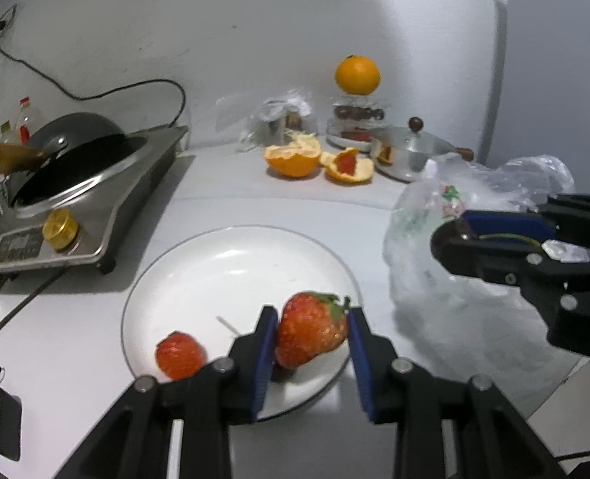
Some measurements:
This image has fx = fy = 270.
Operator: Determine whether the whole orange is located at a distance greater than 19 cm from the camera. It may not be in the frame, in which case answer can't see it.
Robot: Yes
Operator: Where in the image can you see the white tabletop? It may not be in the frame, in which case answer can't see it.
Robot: (269, 194)
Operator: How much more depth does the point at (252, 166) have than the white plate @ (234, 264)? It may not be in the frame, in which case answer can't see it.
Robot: 23.8 cm
